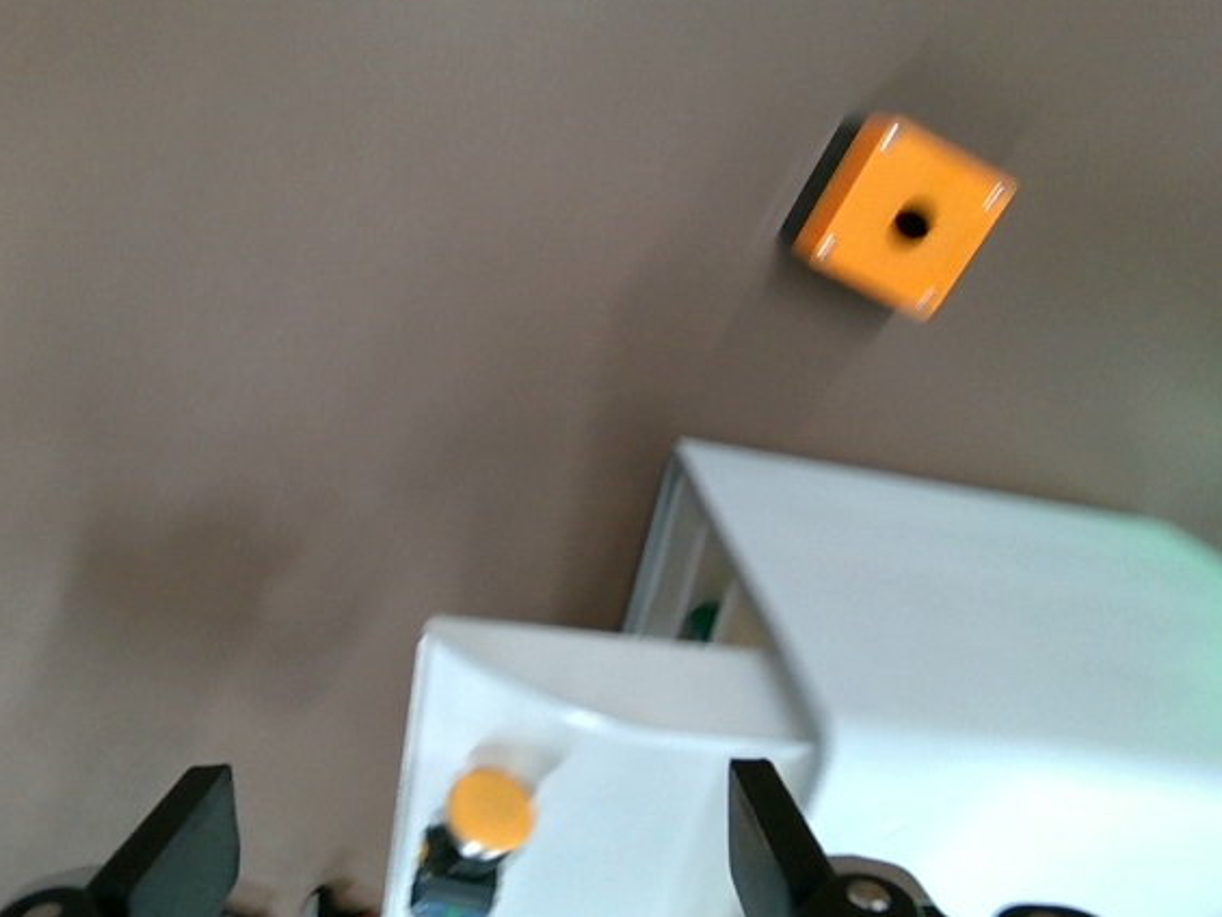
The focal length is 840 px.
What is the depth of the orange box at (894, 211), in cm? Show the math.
Actual size ~ 8.4 cm
Edges: (833, 175), (970, 257)
Size in pixels = sqrt((970 - 833)**2 + (257 - 175)**2) = 160 px
Distance = focal length * actual size / size in pixels = 840 * 8.4 / 160 = 44.1 cm
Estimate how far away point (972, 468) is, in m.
0.567
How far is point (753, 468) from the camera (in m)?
0.522
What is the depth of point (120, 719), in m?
0.641
